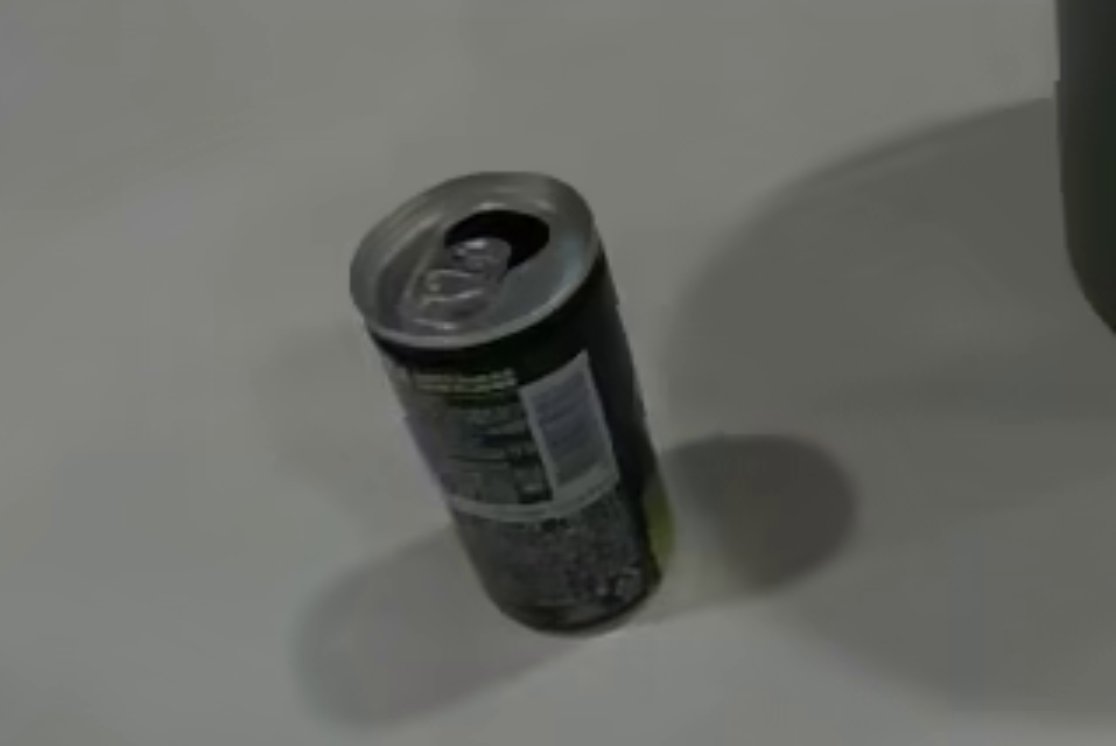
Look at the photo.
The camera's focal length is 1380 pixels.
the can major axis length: 0.113 metres.
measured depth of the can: 0.281 metres.
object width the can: 0.051 metres.
